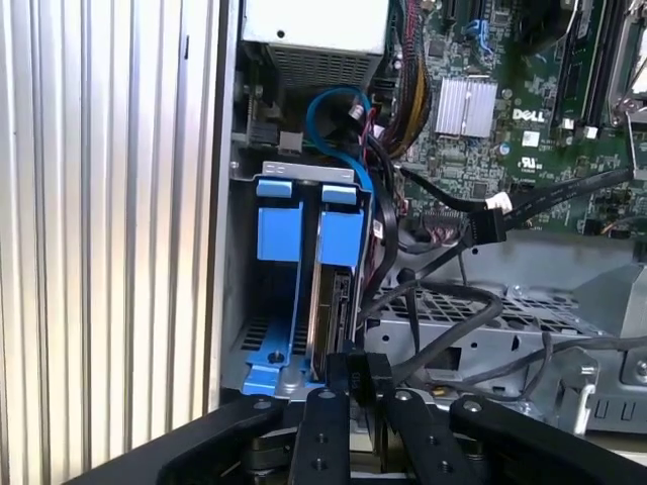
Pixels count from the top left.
Which is the far one, the disk at (334, 302) or the surface at (610, 412)?
A: the disk at (334, 302) B: the surface at (610, 412)
Answer:
B
What's the depth to the labelled plug at (489, 217)?
A: 158 millimetres B: 277 millimetres
Answer:
A
The surface at (127, 241) — depth?
A: 168 millimetres B: 352 millimetres
Answer:
B
Could you work out the distance between the labelled plug at (489, 217) and the disk at (334, 302)?
A: 89 millimetres B: 195 millimetres C: 942 millimetres D: 429 millimetres
Answer:
A
